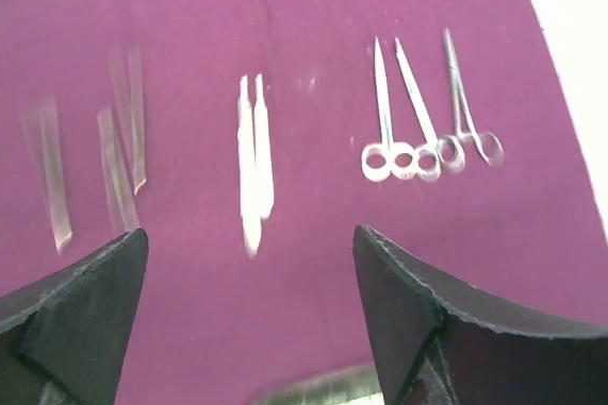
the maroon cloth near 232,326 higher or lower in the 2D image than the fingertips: lower
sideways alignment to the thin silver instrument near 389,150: 12 centimetres right
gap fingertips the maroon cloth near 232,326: 23 centimetres
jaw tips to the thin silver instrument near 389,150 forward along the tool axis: 19 centimetres
